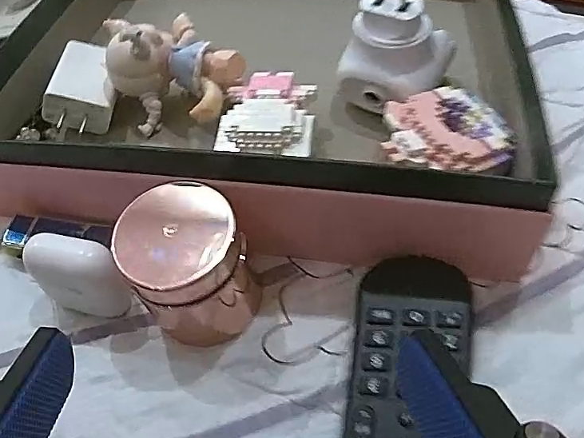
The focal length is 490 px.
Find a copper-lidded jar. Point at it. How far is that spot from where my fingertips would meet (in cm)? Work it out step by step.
Where the fingertips would meet: at (236, 344), depth ≈ 12.9 cm
Copper-lidded jar: at (177, 241), depth ≈ 16.7 cm
Ahead = object depth − fingertip depth = 16.7 − 12.9 = 3.8 cm
Right of the fingertips ≈ -2.0 cm
Down from the fingertips ≈ -2.5 cm
Distance = √(ahead² + right² + down²) = √(3.8² + (-2.0)² + (-2.5)²) = 5.0 cm
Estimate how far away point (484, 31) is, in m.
0.261
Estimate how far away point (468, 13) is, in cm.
28.9
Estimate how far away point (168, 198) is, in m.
0.178
